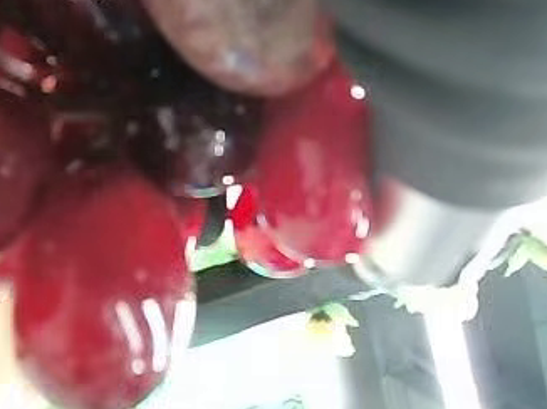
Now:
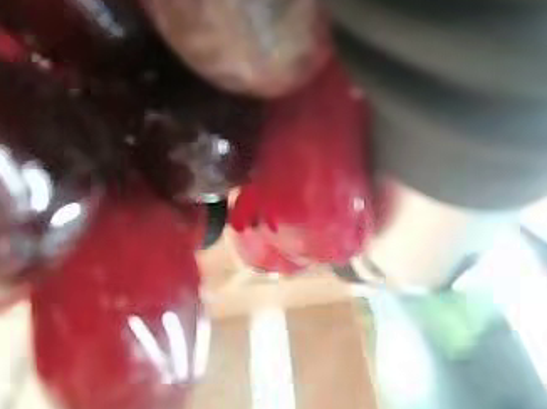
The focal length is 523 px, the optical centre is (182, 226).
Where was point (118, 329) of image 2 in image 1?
moved
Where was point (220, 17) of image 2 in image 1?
moved
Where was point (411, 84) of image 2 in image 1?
on the gripper
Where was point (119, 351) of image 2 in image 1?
moved
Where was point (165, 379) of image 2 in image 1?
moved
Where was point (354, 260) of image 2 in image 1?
on the gripper
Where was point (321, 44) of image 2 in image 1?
on the gripper
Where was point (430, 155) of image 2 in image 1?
on the gripper
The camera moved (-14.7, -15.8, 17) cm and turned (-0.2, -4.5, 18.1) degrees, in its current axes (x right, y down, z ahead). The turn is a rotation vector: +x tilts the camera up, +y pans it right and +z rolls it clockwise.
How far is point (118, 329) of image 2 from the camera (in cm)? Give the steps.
Same point in image 1: it moved, so can't triangulate
Depth by eye ≈ 8.0 cm
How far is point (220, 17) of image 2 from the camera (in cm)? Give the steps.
Same point in image 1: it moved, so can't triangulate
Depth by eye ≈ 6.5 cm
